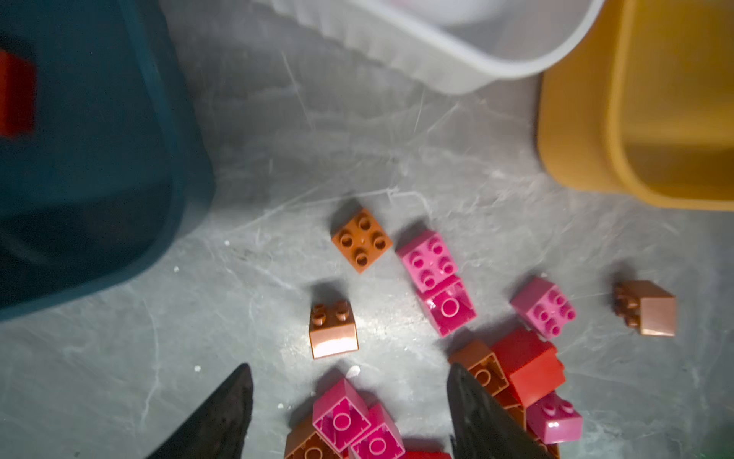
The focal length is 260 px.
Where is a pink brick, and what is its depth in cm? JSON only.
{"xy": [342, 424], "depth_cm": 19.2}
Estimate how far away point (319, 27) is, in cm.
15.8
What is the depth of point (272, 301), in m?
0.196
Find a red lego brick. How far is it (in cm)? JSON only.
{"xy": [533, 368], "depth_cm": 19.5}
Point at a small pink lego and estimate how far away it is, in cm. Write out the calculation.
Location: (539, 303)
Opposite edges: (529, 323), (560, 292)
Size in the image = √((560 - 529)² + (323 - 292)²) = 44 px
Actual size ≈ 3.2 cm
Depth = focal length · actual size / size in the image = 260 · 3.2 / 44 = 18.9 cm
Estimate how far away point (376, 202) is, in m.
0.195
